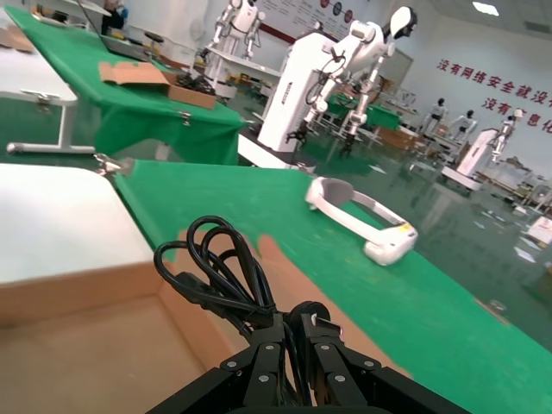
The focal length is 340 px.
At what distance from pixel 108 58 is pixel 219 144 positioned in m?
0.630

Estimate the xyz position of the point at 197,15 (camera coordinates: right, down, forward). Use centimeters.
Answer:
(-124.9, -300.2, 520.2)

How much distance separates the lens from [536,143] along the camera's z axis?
572.0 cm

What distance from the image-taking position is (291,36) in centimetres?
596.8

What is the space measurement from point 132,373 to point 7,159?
1.892 metres

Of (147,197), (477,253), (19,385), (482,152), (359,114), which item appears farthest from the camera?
(482,152)

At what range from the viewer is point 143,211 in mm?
537

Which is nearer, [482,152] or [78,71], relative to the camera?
[78,71]

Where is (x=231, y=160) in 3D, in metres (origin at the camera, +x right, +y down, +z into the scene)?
(-0.194, -0.201, 1.429)

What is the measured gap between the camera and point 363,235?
65.5cm

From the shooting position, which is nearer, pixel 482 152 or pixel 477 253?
pixel 477 253

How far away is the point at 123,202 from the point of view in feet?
1.888

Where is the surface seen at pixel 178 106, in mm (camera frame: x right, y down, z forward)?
(-343, -355, 1173)

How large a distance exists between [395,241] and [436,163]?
6434 mm

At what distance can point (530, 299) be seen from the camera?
8.614 ft

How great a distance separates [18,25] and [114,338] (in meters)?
1.602

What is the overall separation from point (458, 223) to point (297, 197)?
3468 millimetres

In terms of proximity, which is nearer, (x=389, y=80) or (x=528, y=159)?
(x=528, y=159)

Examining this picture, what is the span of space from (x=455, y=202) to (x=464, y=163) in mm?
951

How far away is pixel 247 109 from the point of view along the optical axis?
4.793 meters

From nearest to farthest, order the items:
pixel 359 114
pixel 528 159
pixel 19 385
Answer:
pixel 19 385 < pixel 359 114 < pixel 528 159

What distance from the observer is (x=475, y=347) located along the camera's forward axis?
54.9cm

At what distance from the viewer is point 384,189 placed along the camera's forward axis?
12.783 ft
